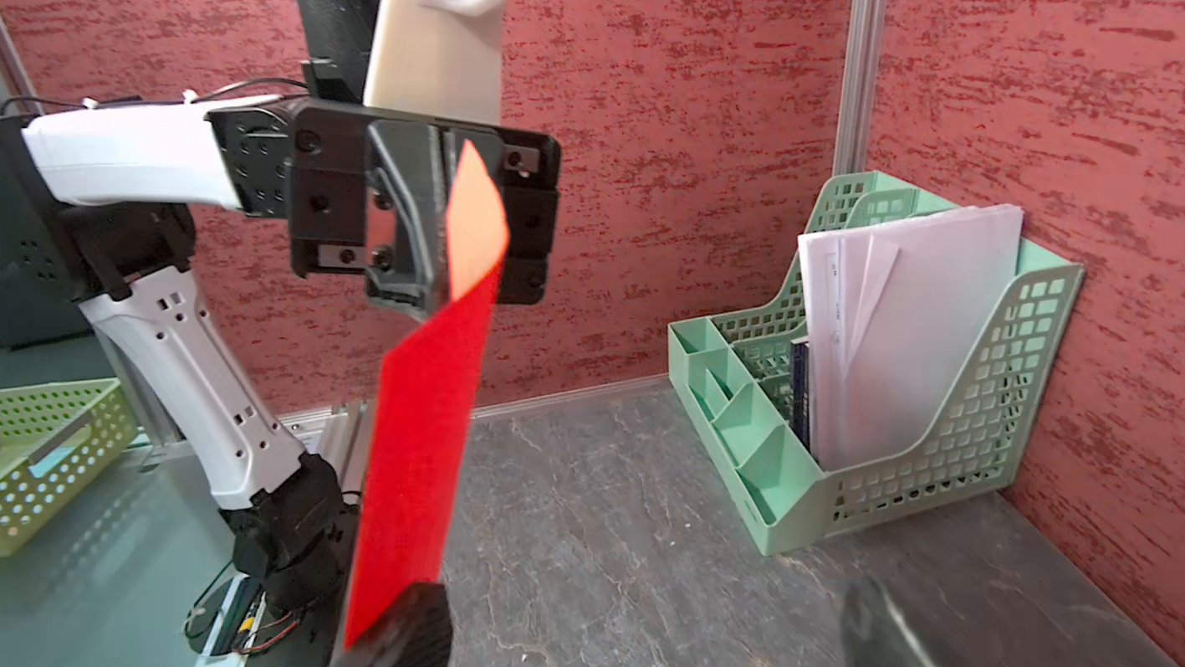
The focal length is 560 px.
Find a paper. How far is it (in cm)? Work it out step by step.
Pixel: (908, 283)
Edge pixels: (909, 219), (922, 436)
Span in the image = sqrt((922 - 909)^2 + (436 - 219)^2) = 217 px
Physical span: about 22.8 cm
Depth = focal length * physical span / span in the image = 560 * 22.8 / 217 = 58.8 cm
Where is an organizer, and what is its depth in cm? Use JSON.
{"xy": [1019, 331], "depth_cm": 56.4}
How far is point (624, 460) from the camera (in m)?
0.728
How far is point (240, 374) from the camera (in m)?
0.494
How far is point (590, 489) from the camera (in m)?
0.689
